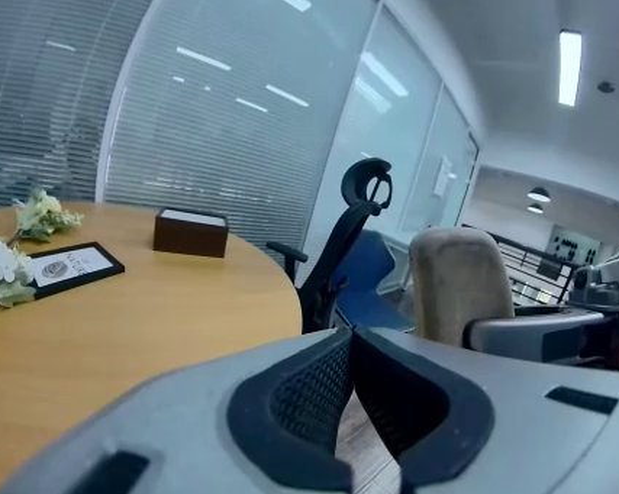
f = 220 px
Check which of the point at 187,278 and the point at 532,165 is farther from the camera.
the point at 532,165
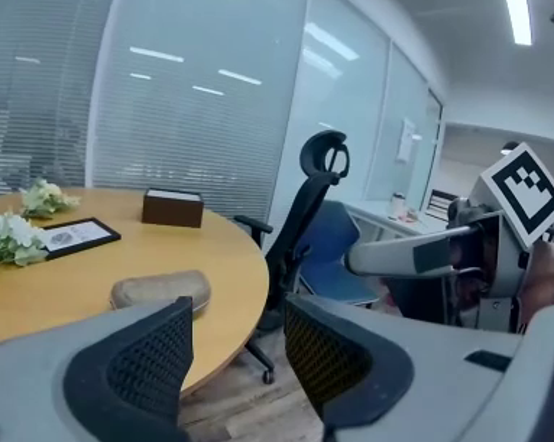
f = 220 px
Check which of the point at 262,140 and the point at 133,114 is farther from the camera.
the point at 262,140
